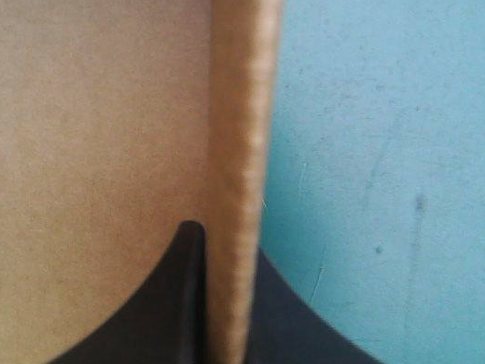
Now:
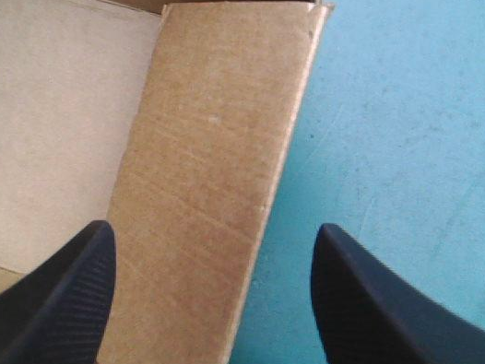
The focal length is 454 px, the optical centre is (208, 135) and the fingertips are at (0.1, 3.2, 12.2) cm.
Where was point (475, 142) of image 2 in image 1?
[382, 102]
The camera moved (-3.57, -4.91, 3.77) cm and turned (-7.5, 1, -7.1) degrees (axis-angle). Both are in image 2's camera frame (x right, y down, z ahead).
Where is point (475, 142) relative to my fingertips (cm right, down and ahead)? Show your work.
In image 1: (382, 102)
Lens distortion: small
Without the rotation = (382, 102) rotated by (7.5, -1, 7.1) degrees = (382, 64)
Disparity in x = 382 - 475 = -93 px
Pixels from centre = 382 - 208 = 174 px
Depth = (focal length * move right - pixels from centre * move ahead) / disparity = (454 * (-3.57) - 174 * 3.77) / (-93) = (-1620.78 - 655.98) / (-93) = -2276.76 / (-93) = 24.5 cm
Right of the camera ≈ 14.2 cm
Down from the camera ≈ 0.4 cm
From the fingertips = (right, down, depth) - fingertips = (14.2, 0.4, 24.5) - (0.1, 3.2, 12.2) = (14.1, -2.8, 12.3) cm
Is that point where the fingertips would close? no
